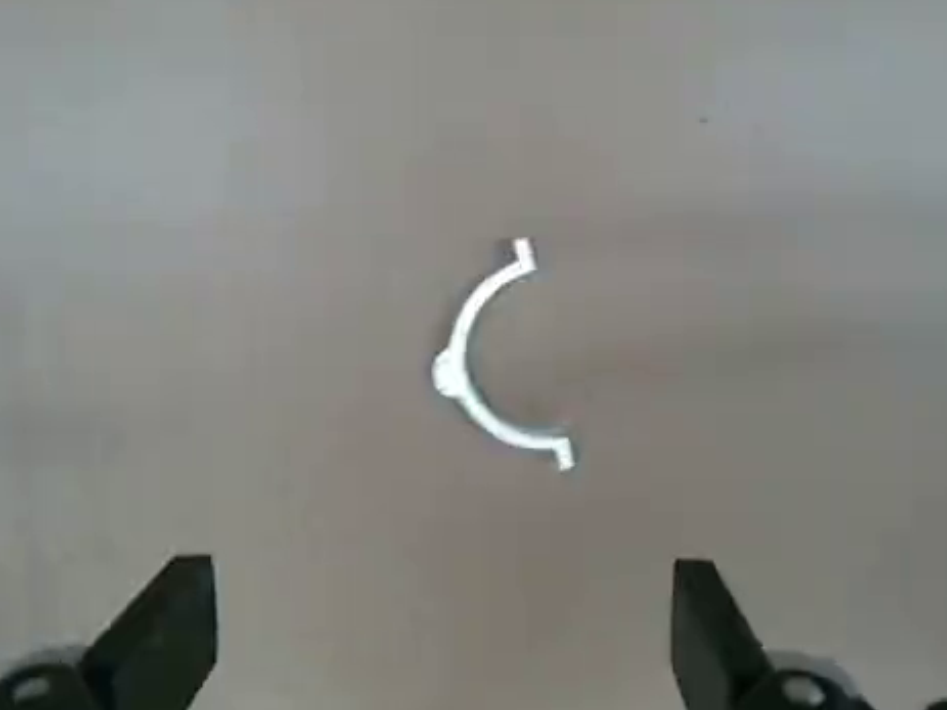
- How distant is the small clamp at (451, 371) from the gripper fingertips in inches? Roughly is fine. Answer in a sentence.
- I'd put it at 14 inches.
